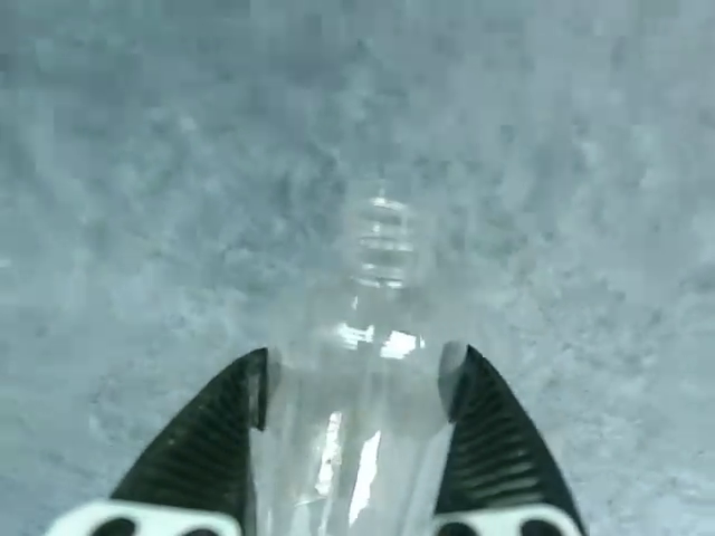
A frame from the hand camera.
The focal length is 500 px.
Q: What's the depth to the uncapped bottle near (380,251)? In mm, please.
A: about 123 mm
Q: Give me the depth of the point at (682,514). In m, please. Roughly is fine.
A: about 0.16 m
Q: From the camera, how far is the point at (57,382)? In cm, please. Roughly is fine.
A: about 15 cm
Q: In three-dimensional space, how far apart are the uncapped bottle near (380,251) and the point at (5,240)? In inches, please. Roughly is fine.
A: about 4 in
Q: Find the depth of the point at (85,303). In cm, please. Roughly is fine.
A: about 14 cm
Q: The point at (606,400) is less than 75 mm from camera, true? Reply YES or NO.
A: NO
